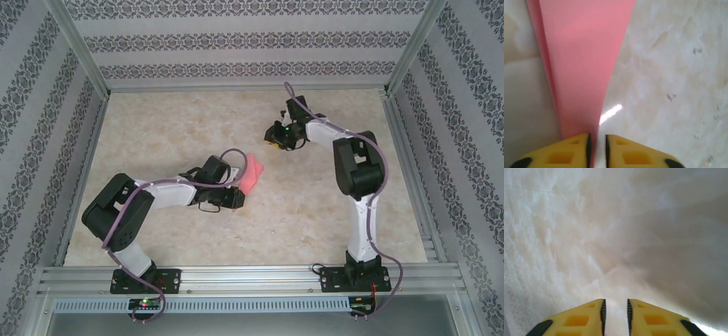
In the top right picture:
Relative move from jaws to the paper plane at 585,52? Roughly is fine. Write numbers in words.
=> One centimetre to the left, five centimetres up and two centimetres forward
